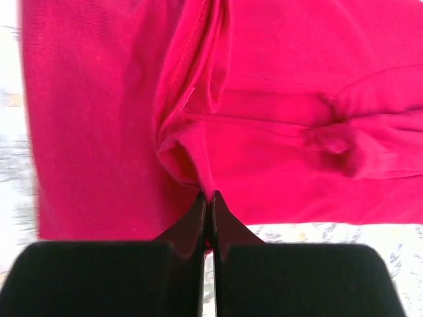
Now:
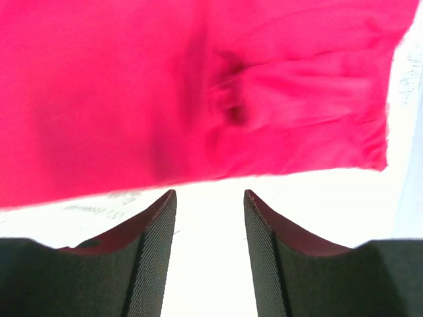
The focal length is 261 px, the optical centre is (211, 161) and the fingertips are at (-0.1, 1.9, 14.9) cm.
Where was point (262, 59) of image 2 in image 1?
[360, 110]
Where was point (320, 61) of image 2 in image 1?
[414, 116]
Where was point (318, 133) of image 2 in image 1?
[402, 186]
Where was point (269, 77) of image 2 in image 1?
[373, 129]
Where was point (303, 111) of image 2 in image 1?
[394, 164]
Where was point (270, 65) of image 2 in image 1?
[371, 118]
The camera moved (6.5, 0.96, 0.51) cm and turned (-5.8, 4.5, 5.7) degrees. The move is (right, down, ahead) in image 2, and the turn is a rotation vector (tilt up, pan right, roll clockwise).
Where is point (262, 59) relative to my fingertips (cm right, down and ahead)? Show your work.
In image 1: (360, 110)
Lens distortion: small
Corrected for the turn = (360, 110) rotated by (5.8, -4.5, -5.7) degrees = (331, 71)
Shift in x = 331 - 262 = 69 px
Pixels from centre = 331 - 211 = 120 px
Depth = (focal length * move right - pixels from centre * move ahead) / shift = (261 * 6.5 - 120 * 0.51) / 69 = (1696.5 - 61.2) / 69 = 1635.3 / 69 = 23.7 cm
Right of the camera = (x - centre x) * depth / focal length = (262 - 211) * 23.7 / 261 = 4.6 cm
Down from the camera = (y - centre y) * depth / focal length = (59 - 161) * 23.7 / 261 = -9.3 cm
Offset = (right, down, depth) - fingertips = (4.6, -9.3, 23.7) - (-0.1, 1.9, 14.9) = (4.7, -11.2, 8.8) cm
Between the fingers? no
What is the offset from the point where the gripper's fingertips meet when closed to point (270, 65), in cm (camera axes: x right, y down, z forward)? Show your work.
In image 1: (371, 118)
Lens distortion: small
Corrected for the turn = (371, 118) rotated by (5.8, -4.5, -5.7) degrees = (341, 78)
Shift in x = 341 - 270 = 71 px
Pixels from centre = 341 - 211 = 130 px
Depth = (focal length * move right - pixels from centre * move ahead) / shift = (261 * 6.5 - 130 * 0.51) / 71 = (1696.5 - 66.3) / 71 = 1630.2 / 71 = 23.0 cm
Right of the camera = (x - centre x) * depth / focal length = (270 - 211) * 23.0 / 261 = 5.2 cm
Down from the camera = (y - centre y) * depth / focal length = (65 - 161) * 23.0 / 261 = -8.5 cm
Offset = (right, down, depth) - fingertips = (5.2, -8.5, 23.0) - (-0.1, 1.9, 14.9) = (5.3, -10.4, 8.1) cm
Between the fingers? no
